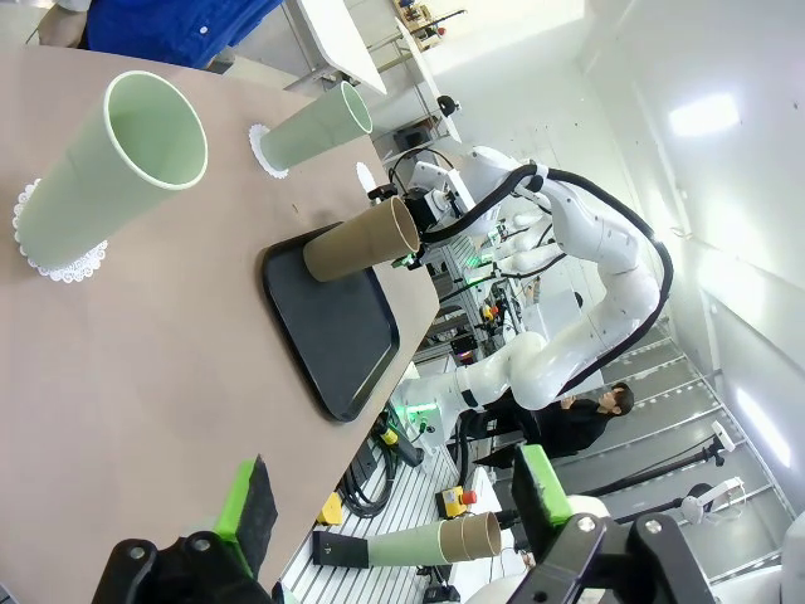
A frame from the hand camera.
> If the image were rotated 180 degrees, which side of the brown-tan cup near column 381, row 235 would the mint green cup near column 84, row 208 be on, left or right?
right
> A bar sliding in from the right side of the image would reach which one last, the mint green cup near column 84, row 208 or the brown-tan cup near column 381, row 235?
the mint green cup
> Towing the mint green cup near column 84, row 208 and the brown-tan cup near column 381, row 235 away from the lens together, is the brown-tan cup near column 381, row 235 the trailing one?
no
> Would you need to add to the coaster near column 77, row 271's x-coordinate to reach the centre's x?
yes
